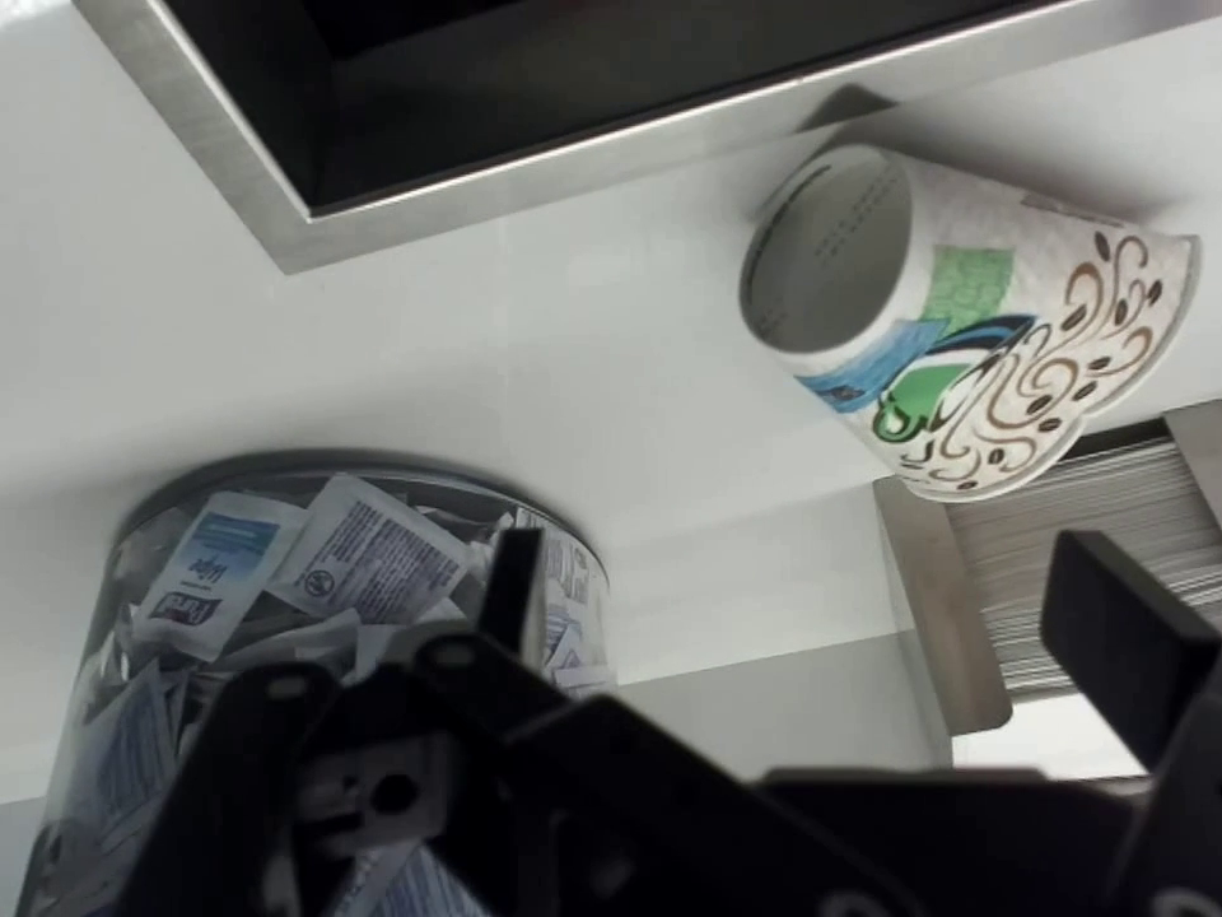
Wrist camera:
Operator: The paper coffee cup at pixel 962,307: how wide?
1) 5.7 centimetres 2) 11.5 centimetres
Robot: 2
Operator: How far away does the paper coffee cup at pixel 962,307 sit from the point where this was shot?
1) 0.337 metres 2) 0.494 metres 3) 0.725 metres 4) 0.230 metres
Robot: 4
